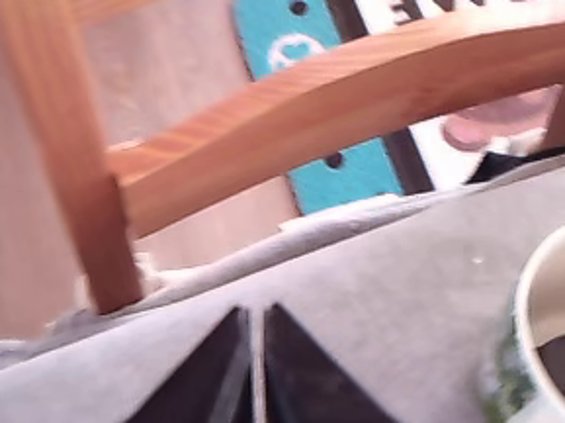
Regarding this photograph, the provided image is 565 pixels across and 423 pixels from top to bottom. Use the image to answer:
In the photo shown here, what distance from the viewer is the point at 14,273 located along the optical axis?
1.221m

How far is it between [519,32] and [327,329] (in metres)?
0.187

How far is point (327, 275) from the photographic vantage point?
1.249 feet

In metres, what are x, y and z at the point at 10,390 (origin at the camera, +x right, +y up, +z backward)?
(-0.108, -0.071, -0.354)

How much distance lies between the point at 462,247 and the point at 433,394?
0.065 m

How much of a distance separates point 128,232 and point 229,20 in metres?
1.102

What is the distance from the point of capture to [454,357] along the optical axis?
0.367 m

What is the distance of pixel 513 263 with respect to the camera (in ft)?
1.269

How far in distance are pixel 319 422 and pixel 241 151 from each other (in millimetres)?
327

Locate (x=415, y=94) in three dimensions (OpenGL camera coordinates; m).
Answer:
(0.068, 0.059, -0.452)

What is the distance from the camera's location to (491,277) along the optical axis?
384 mm

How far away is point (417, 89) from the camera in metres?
0.448

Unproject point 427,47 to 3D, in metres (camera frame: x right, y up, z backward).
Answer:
(0.070, 0.079, -0.428)

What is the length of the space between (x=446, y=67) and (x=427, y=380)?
0.533ft

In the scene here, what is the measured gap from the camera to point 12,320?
3.915 feet

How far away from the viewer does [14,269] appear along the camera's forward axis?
1223mm

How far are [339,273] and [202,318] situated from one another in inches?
2.39

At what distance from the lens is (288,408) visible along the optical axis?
0.101 metres
